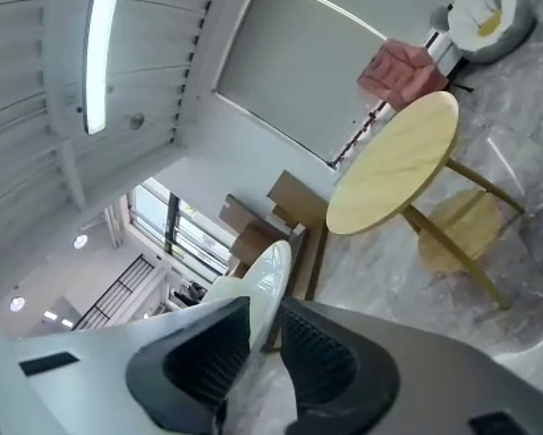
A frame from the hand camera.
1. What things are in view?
There is a round wooden table, a pink chair, brown boxes, windows, a ceiling light and a black-fingered gripper.
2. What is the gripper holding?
The gripper doesn't appear to be holding anything.
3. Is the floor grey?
Yes, it's grey.
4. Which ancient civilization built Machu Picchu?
The Inca.
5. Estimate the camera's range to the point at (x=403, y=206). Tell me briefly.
Around 1.3 feet.
